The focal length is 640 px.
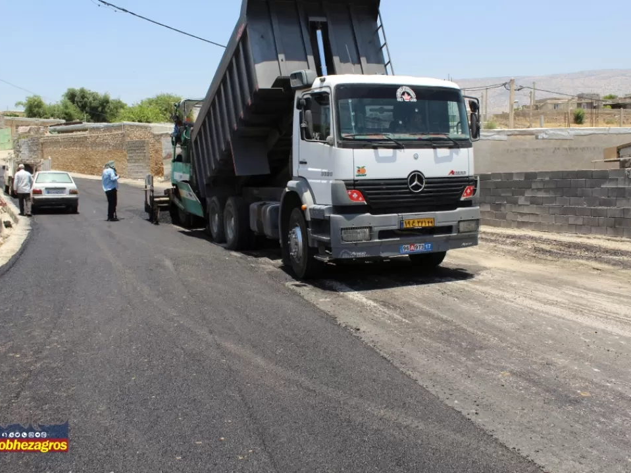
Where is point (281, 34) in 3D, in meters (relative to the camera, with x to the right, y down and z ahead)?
(-0.51, -3.05, 9.67)

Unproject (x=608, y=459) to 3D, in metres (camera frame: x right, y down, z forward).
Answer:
(1.67, 1.27, 3.66)

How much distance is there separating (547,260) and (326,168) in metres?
4.32

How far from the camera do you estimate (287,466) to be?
3564 millimetres

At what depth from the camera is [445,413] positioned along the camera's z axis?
4.28m

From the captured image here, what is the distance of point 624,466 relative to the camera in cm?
358

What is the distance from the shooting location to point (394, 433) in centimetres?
396

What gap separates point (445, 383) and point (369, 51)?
6621 mm

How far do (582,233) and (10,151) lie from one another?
60012 mm

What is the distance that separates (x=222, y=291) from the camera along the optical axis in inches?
320

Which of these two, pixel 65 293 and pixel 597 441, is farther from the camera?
pixel 65 293

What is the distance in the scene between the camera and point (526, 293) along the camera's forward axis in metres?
7.80

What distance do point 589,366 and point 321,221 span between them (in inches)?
159

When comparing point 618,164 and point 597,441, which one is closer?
point 597,441

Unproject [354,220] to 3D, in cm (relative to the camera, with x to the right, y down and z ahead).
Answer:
(50, -20, 806)

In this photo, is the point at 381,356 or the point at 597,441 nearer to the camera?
the point at 597,441

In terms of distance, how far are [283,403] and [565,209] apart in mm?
9398

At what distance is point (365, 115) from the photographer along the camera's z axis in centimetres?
813

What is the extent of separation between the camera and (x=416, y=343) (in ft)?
19.2

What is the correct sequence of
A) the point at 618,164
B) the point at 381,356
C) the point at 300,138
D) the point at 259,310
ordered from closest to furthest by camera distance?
the point at 381,356, the point at 259,310, the point at 300,138, the point at 618,164

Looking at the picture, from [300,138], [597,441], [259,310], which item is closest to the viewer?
[597,441]

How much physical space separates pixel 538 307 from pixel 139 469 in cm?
496

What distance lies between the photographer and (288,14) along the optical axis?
384 inches
